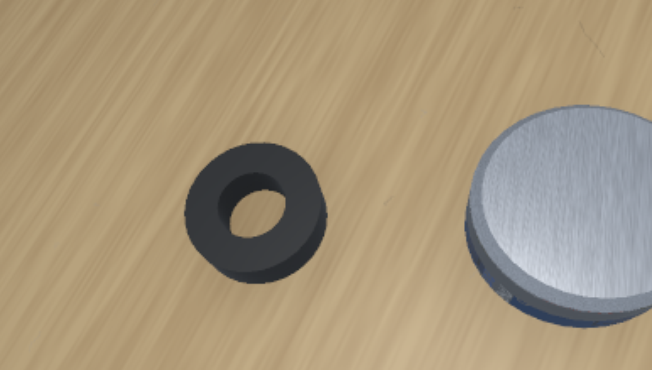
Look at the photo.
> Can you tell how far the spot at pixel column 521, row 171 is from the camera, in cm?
Around 22.0 cm
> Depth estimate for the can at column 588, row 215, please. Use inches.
Around 8.2 in
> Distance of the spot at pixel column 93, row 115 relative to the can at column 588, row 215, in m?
Around 0.254 m
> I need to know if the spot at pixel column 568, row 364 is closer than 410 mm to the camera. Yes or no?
Yes
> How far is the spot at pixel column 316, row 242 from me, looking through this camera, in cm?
Around 24.9 cm
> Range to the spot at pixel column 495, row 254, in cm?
Around 20.9 cm
